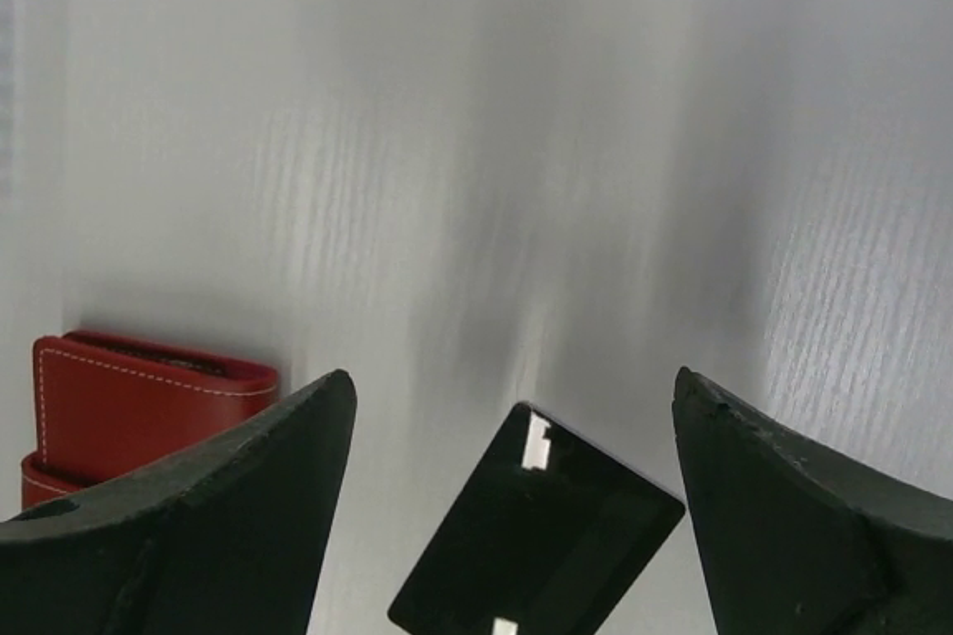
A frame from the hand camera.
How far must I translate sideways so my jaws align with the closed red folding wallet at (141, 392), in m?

Around 0.106 m left.

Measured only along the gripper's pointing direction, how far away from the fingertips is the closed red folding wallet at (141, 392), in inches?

0.6 in along the approach axis.

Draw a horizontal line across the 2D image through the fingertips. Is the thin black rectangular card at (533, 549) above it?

No.

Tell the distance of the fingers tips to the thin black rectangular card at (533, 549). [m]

Around 0.061 m to the thin black rectangular card at (533, 549).

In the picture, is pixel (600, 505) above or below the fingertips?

In the picture, pixel (600, 505) is below the fingertips.

